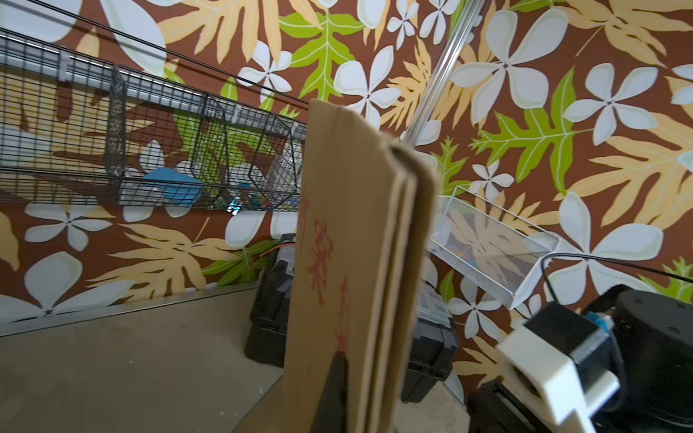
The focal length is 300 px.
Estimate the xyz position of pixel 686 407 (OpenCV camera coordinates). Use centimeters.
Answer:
(20.2, 10.6, 17.7)

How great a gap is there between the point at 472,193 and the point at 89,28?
0.769 meters

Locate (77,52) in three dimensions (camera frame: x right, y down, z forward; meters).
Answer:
(-0.311, -0.179, 0.345)

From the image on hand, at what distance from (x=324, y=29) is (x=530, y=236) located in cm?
60.1

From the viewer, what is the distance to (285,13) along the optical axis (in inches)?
19.07

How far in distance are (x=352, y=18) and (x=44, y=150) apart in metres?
0.524

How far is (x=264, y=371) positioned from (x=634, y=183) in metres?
0.768

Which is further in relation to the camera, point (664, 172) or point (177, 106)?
point (664, 172)

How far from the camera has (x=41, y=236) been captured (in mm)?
459

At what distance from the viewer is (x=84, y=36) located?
362 mm

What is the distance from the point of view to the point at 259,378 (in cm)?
56.4

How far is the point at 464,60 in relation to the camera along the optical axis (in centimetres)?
77.5

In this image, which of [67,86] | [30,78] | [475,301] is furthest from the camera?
[475,301]

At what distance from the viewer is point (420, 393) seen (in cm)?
64.5

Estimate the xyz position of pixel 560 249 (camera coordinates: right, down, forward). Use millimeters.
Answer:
(456, 65, 624)

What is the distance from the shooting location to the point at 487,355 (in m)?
0.740

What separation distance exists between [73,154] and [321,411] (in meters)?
0.527

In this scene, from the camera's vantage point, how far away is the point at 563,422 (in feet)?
0.538

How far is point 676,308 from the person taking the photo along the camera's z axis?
199 millimetres

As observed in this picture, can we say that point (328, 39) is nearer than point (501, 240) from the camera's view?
Yes

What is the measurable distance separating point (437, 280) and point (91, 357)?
73.4 cm

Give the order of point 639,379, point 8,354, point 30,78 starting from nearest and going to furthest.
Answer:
point 639,379 < point 30,78 < point 8,354
